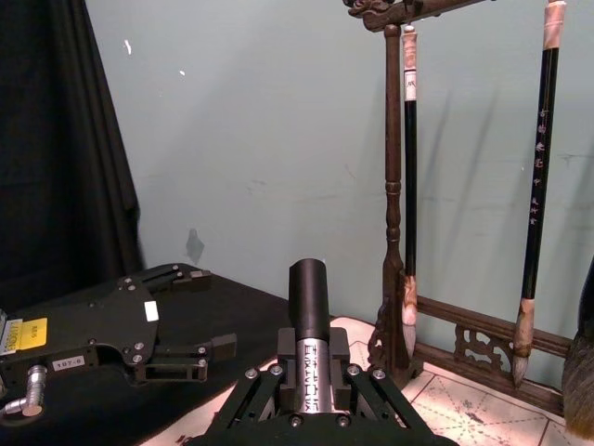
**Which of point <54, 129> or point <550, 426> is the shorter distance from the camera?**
point <550, 426>

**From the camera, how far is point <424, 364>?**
approximately 39.5cm

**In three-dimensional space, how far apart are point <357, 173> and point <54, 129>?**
approximately 73.9cm

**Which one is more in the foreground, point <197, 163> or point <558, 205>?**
point <558, 205>

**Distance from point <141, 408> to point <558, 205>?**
approximately 43.4cm

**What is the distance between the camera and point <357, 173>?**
approximately 45.7cm

